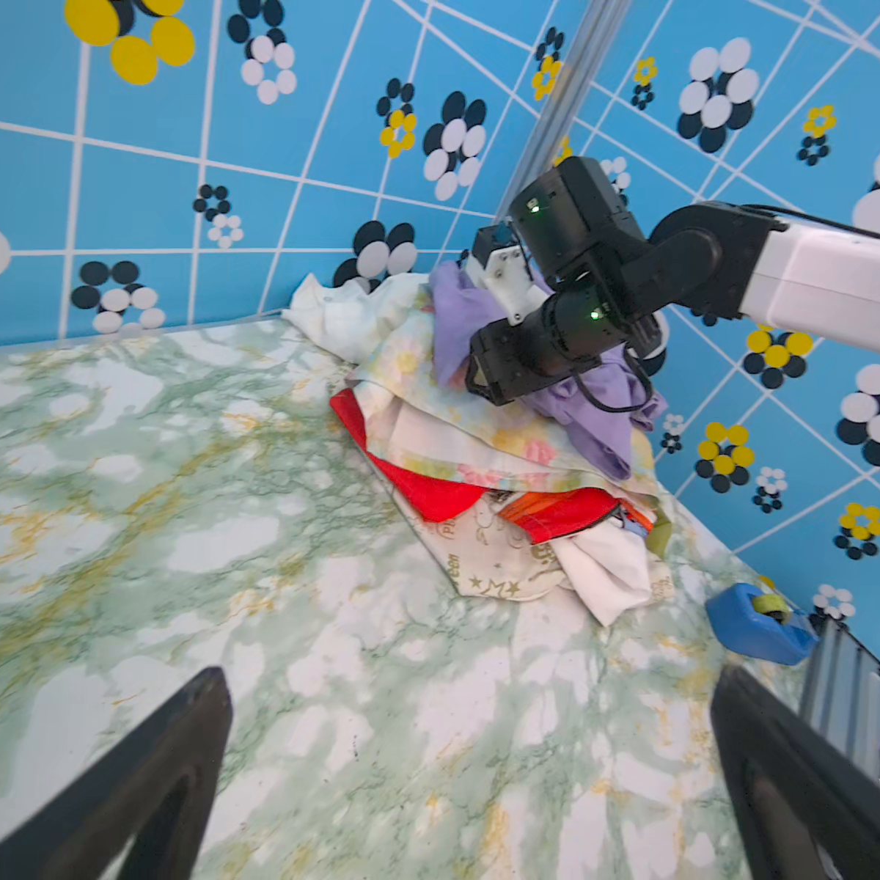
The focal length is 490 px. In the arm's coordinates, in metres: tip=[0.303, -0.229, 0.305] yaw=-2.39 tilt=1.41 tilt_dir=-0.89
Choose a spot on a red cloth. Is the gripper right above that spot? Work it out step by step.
Red cloth: pixel (440, 499)
Going straight down, the gripper lands: below the image
Offset right in the image: about 0.089 m
Offset up in the image: about 0.300 m
Image right, in the arm's axes = (cos(yaw), sin(yaw)) = (cos(-2.39), sin(-2.39)) = (-0.731, -0.683)
Image up, in the arm's axes = (-sin(yaw), cos(yaw)) = (0.683, -0.731)
Move = offset right * image right + offset up * image up = 0.089 * (-0.731, -0.683) + 0.300 * (0.683, -0.731) = (0.140, -0.280) m
Target = tip + move = (0.303, -0.229) + (0.140, -0.280) = (0.443, -0.509) m
Length of the move = sqrt(0.140^2 + (-0.280)^2) = 0.313 m
Lined up (within 0.02 m)? 0.313 >= 0.02, so no
